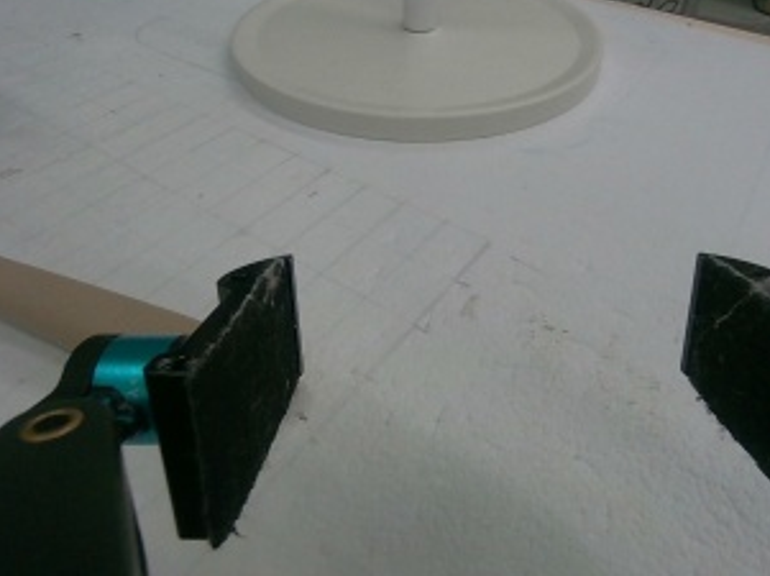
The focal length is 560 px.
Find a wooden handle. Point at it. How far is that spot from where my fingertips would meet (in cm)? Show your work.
Where the fingertips would meet: pixel (478, 300), depth ≈ 11.2 cm
Wooden handle: pixel (62, 311), depth ≈ 15.9 cm
Ahead = object depth - fingertip depth = 15.9 - 11.2 = 4.7 cm
Right of the fingertips ≈ -11.6 cm
Down from the fingertips ≈ 0.6 cm
Total distance = √(ahead² + right² + down²) = √(4.7² + (-11.6)² + 0.6²) = 12.5 cm
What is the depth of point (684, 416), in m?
0.154
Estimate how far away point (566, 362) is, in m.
0.166
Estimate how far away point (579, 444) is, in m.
0.147
